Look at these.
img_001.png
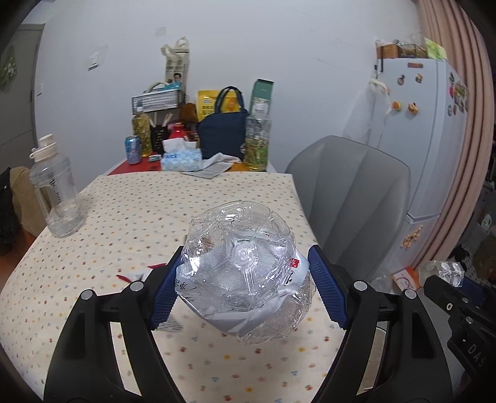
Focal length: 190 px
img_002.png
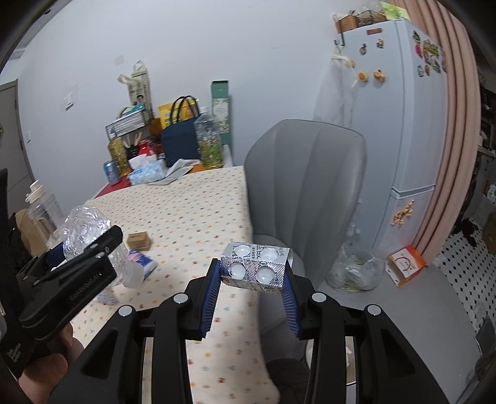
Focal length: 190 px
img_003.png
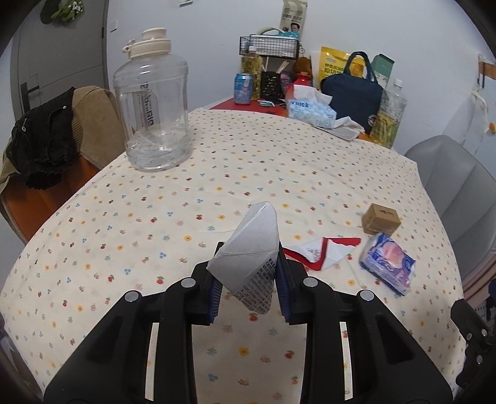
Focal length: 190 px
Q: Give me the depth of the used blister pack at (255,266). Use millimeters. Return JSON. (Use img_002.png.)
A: {"value_mm": 110}
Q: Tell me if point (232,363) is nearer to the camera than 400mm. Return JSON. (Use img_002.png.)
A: {"value": true}
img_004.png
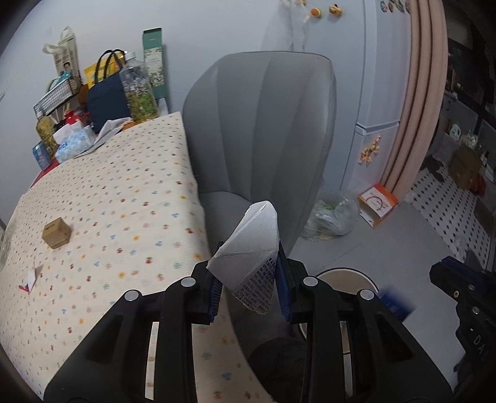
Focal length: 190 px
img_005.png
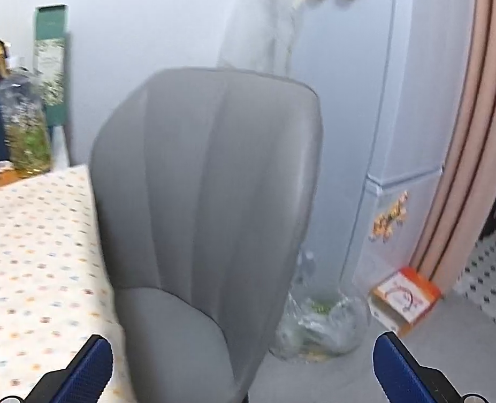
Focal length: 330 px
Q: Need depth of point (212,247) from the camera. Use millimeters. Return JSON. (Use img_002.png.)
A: {"value_mm": 349}
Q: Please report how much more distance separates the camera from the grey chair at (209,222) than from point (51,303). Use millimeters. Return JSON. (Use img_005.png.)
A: {"value_mm": 303}
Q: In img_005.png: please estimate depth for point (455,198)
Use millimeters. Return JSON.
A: {"value_mm": 1068}
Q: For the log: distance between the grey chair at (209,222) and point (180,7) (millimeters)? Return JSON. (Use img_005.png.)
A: {"value_mm": 749}
